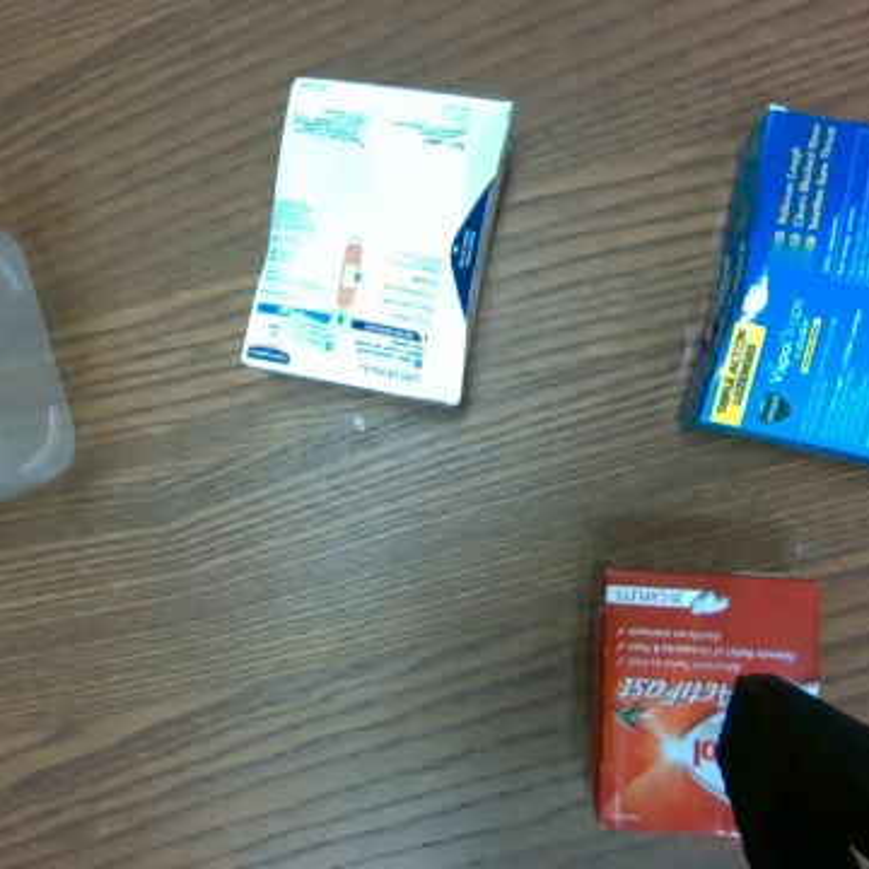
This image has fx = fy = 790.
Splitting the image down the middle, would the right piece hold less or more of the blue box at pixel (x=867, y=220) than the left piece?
more

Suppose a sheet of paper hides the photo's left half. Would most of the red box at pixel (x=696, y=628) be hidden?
no

